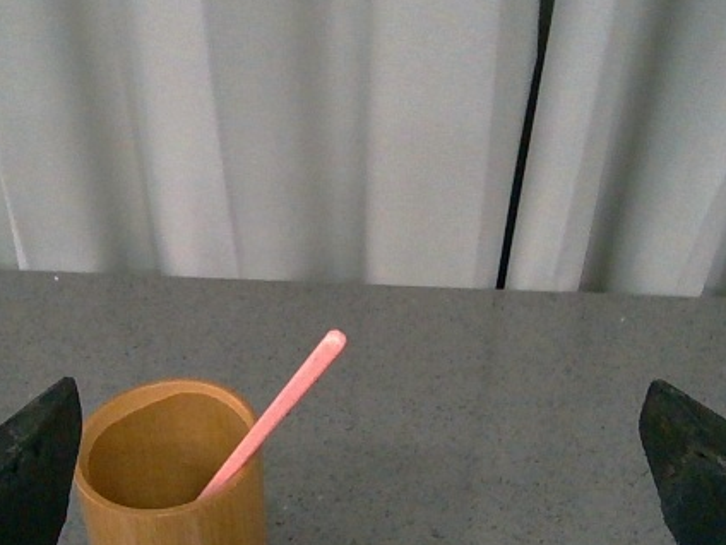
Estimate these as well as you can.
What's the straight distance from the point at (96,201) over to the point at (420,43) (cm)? 32.7cm
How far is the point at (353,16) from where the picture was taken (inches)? It's about 21.0in away.
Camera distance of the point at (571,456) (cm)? Roughly 47.8cm.
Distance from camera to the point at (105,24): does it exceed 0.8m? no
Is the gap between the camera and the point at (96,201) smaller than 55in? yes
